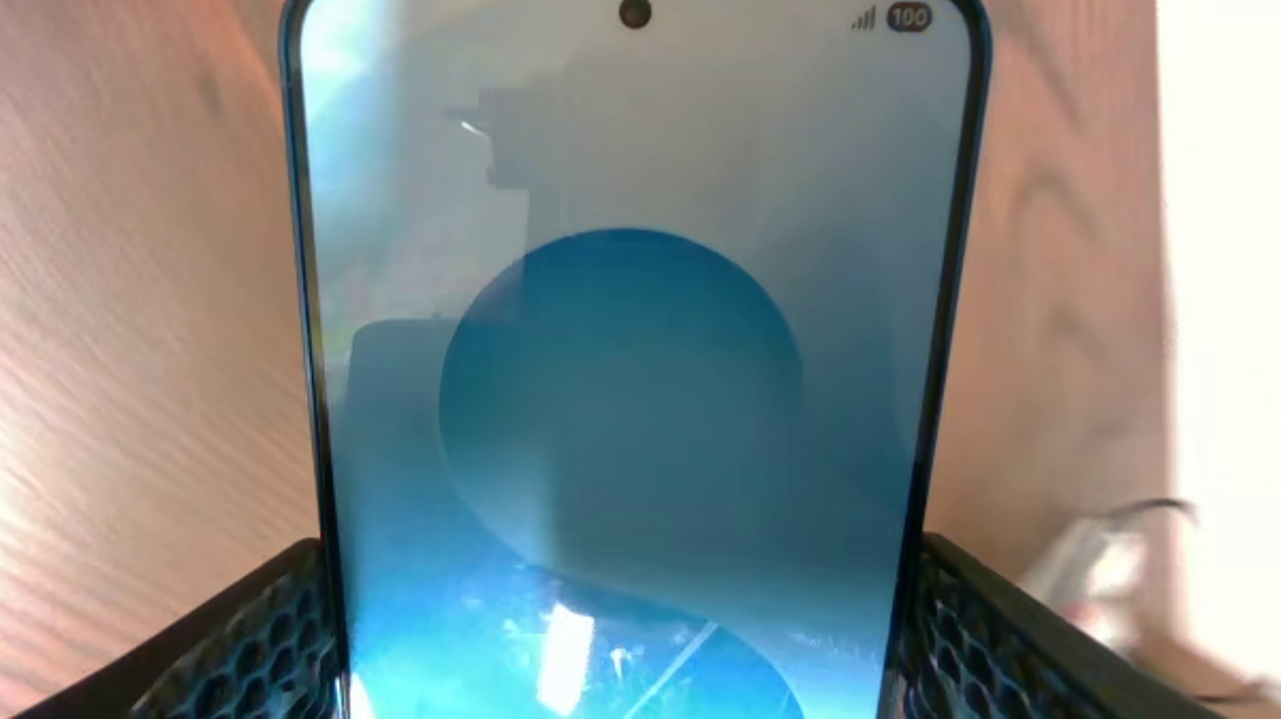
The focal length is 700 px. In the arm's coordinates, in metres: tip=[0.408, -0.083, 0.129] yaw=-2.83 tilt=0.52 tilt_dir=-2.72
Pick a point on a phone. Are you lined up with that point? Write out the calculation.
Phone: pixel (633, 154)
Spot straight below the gripper: (596, 580)
Error right in the picture ~ 0.003 m
Error up in the picture ~ 0.057 m
Picture right, in the arm's axes = (cos(yaw), sin(yaw)) = (cos(-2.83), sin(-2.83)) = (-0.952, -0.307)
Picture up, in the arm's axes = (-sin(yaw), cos(yaw)) = (0.307, -0.952)
Move = error right * picture right + error up * picture up = 0.003 * (-0.952, -0.307) + 0.057 * (0.307, -0.952) = (0.015, -0.055) m
New position = tip + move = (0.408, -0.083) + (0.015, -0.055) = (0.423, -0.138) m
Distance to move = sqrt(0.015**2 + (-0.055)**2) = 0.057 m
Lined up (within 0.02 m)? 0.057 >= 0.02, so no
